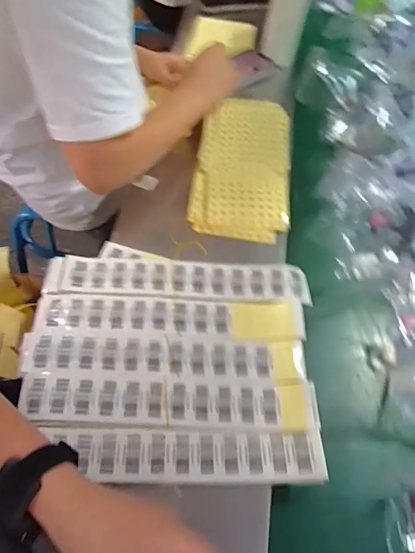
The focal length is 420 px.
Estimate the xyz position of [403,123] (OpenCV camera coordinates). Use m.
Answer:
(0.333, -0.261, 0.716)

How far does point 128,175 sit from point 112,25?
0.537ft

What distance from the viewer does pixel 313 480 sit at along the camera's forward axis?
426 millimetres

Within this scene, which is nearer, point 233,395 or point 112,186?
point 233,395

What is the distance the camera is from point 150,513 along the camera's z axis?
12.73 inches

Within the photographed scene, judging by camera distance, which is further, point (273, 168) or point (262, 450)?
point (273, 168)

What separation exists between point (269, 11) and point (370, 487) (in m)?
0.863

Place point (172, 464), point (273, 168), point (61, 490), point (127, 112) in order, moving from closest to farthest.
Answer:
point (61, 490)
point (172, 464)
point (127, 112)
point (273, 168)

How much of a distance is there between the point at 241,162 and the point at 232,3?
50.6cm

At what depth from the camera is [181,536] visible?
1.053ft

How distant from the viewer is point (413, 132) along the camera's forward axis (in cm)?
67.9

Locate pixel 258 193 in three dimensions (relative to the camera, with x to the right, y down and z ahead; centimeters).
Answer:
(7.5, -12.2, 62.0)

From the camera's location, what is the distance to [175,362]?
484mm

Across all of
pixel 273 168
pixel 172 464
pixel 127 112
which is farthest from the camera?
pixel 273 168

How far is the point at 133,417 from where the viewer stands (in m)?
0.444

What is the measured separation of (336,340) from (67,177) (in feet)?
1.556

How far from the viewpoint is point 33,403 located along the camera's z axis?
442 mm

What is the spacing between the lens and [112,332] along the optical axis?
495mm

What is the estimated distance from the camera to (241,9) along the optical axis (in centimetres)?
90.6

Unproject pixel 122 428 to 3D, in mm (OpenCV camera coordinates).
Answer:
(-89, 160, 444)

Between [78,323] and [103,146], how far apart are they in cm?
21.4

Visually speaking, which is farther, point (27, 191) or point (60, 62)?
point (27, 191)

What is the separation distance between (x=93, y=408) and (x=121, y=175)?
0.913 feet
